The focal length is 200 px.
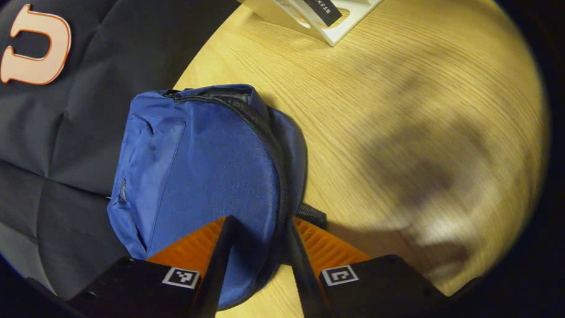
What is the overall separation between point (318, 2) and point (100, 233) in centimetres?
97.3

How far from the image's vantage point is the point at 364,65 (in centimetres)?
16.7

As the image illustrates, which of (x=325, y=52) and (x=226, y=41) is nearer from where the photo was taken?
(x=325, y=52)

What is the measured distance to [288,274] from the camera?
0.493ft

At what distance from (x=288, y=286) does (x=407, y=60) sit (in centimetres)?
25.8

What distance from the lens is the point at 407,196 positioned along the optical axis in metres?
0.12

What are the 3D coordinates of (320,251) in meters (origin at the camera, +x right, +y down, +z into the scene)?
(0.022, 0.057, 0.096)

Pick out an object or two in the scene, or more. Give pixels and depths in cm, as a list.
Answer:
- light wooden table (412, 97): 13.5 cm

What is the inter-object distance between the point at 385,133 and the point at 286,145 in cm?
8.5

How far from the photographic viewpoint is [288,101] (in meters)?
0.21

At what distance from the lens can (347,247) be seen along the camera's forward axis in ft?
0.32

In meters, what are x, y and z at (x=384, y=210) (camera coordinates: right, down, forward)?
(0.078, 0.045, 0.131)

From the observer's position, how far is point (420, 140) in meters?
0.12

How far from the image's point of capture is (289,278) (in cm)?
14.8

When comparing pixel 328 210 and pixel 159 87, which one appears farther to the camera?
pixel 159 87

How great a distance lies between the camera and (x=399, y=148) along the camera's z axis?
13.4cm

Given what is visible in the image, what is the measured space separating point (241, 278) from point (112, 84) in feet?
2.07

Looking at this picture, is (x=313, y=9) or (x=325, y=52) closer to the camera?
(x=313, y=9)
